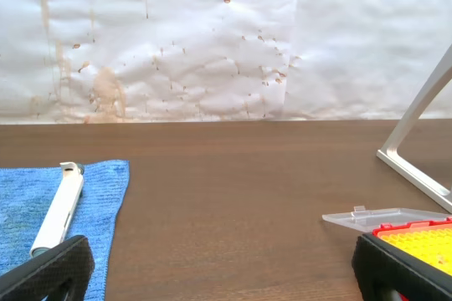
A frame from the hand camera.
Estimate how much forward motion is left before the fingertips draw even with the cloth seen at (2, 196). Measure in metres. 0.209 metres
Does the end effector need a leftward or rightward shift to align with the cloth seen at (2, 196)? Left
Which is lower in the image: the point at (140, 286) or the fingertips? The point at (140, 286)
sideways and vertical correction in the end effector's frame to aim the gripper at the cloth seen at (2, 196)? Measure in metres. Left 0.303 metres, then down 0.142 metres
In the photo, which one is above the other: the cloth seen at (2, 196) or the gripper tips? The cloth seen at (2, 196)
